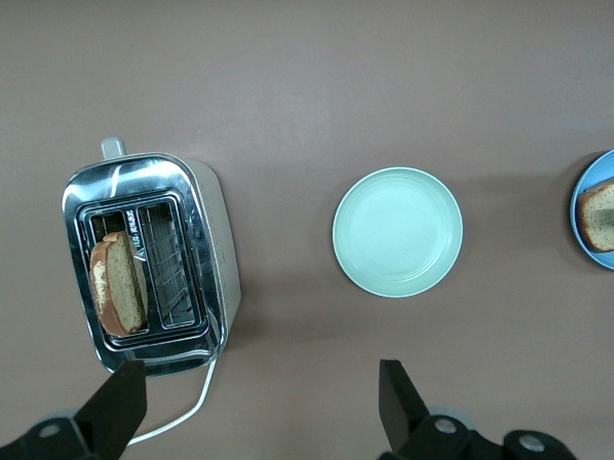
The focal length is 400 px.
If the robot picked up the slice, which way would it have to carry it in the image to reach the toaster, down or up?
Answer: up
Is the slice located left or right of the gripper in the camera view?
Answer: left
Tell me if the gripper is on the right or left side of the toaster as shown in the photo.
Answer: right
